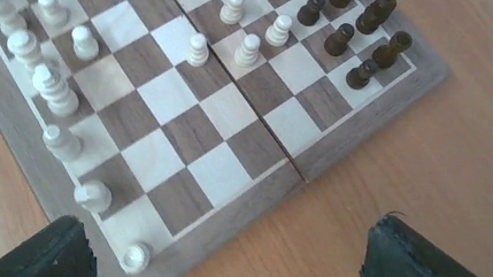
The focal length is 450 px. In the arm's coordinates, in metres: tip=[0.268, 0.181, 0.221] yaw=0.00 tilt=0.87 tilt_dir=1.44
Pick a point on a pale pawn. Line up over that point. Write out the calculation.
Pale pawn: at (277, 32)
Spot straight below the gripper: (182, 261)
Gap right in the picture ≈ 0.056 m
Gap up in the picture ≈ 0.147 m
Picture right, in the arm's axes = (cos(yaw), sin(yaw)) = (cos(0.00), sin(0.00)) = (1.000, 0.000)
Picture up, in the arm's axes = (-sin(yaw), cos(yaw)) = (0.000, 1.000)
Move = gap right × picture right + gap up × picture up = 0.056 × (1.000, 0.000) + 0.147 × (0.000, 1.000) = (0.056, 0.147) m
Goal = tip + move = (0.268, 0.181) + (0.056, 0.147) = (0.324, 0.328) m
Distance to move = √(0.056² + 0.147²) = 0.157 m
Lined up before the move (within 0.02 m)? 0.157 ≥ 0.02, so no
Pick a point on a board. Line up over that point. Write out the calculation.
Board: at (195, 149)
Spot straight below the gripper: (182, 261)
Gap right in the picture ≈ 0.005 m
Gap up in the picture ≈ 0.067 m
Picture right, in the arm's axes = (cos(yaw), sin(yaw)) = (cos(0.00), sin(0.00)) = (1.000, 0.000)
Picture up, in the arm's axes = (-sin(yaw), cos(yaw)) = (0.000, 1.000)
Move = gap right × picture right + gap up × picture up = 0.005 × (1.000, 0.000) + 0.067 × (0.000, 1.000) = (0.005, 0.067) m
Goal = tip + move = (0.268, 0.181) + (0.005, 0.067) = (0.273, 0.248) m
Distance to move = √(0.005² + 0.067²) = 0.067 m
Lined up before the move (within 0.02 m)? 0.067 ≥ 0.02, so no
